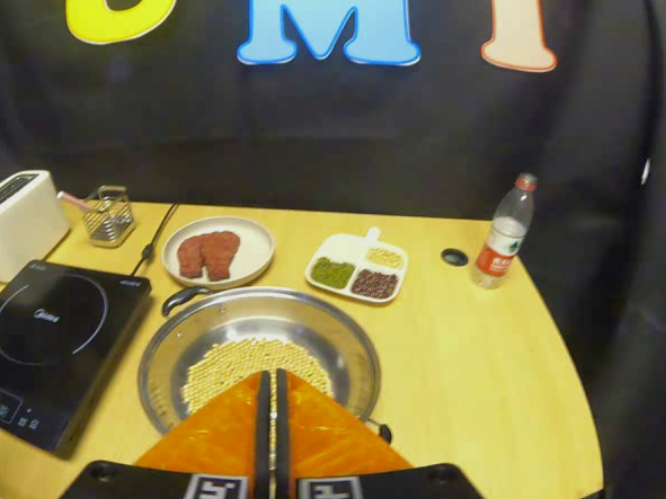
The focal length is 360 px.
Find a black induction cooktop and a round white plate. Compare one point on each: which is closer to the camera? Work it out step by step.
Black induction cooktop: pixel (24, 367), depth ≈ 35.0 cm
Round white plate: pixel (255, 249), depth ≈ 67.6 cm
Depths: 35.0 < 67.6
Closer to the camera: black induction cooktop
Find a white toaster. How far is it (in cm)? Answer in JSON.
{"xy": [14, 226], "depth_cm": 55.5}
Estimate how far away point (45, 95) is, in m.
0.698
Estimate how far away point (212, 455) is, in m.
0.082
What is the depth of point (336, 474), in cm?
7.3
